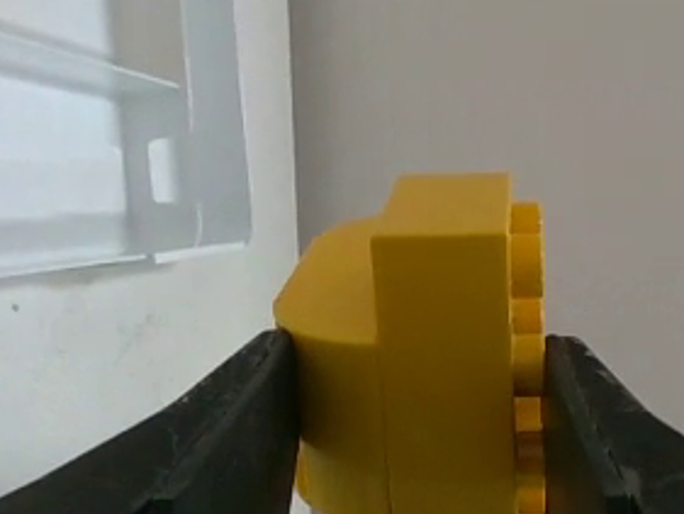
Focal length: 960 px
How far does pixel (373, 481) lie from the point of view of this shot? Report lengths in cm. Digits only.
Answer: 14.6
How far does pixel (344, 447) lie from the point of view of this shot? Report lengths in cm. Digits only.
Answer: 14.6
How far does pixel (52, 488) lie from the point of view of this shot? Report lengths in cm. Digits only.
Answer: 9.1
How far does pixel (468, 232) lie from the point of view of this shot? Report lengths in cm. Digits only.
Answer: 12.9
How far does pixel (410, 425) lie from the point of view of this shot? Report lengths in cm. Digits only.
Answer: 13.9
How far does pixel (509, 395) lie from the point of view of this shot? Report lengths in cm. Digits only.
Answer: 13.4
